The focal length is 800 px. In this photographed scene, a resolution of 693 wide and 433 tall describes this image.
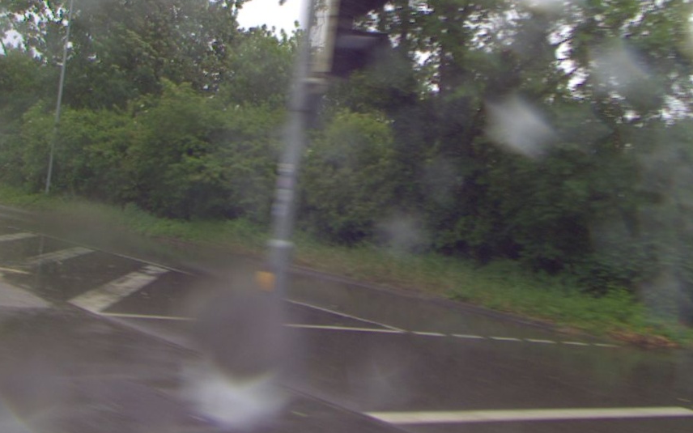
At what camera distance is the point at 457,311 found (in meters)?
16.1

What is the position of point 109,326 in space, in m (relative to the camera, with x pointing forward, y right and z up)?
(8.58, -2.59, -1.16)

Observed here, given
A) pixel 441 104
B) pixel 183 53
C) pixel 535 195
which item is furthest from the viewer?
pixel 183 53

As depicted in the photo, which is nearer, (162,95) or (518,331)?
(518,331)

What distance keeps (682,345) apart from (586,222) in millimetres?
3171

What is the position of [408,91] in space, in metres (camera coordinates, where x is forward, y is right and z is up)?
(17.74, 1.34, 2.67)

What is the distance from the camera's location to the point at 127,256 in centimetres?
2527

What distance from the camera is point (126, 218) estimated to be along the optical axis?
2562cm

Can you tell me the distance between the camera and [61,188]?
31966mm

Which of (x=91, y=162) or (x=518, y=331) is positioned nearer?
(x=518, y=331)

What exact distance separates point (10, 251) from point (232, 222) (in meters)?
8.78

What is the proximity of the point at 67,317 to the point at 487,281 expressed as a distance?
369 inches

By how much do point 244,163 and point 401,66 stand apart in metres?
7.62

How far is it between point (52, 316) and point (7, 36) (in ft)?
152

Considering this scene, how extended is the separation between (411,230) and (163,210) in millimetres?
10195

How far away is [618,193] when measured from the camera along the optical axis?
51.9 ft

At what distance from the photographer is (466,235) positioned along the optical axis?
18.9 m

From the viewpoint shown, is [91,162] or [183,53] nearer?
[91,162]

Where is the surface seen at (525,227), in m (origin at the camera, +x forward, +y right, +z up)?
(18.18, 3.99, -0.22)

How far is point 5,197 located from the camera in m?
33.5

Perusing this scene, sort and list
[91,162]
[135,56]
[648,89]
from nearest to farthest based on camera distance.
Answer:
[648,89]
[91,162]
[135,56]

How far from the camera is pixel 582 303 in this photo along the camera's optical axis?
593 inches

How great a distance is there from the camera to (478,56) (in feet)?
54.3
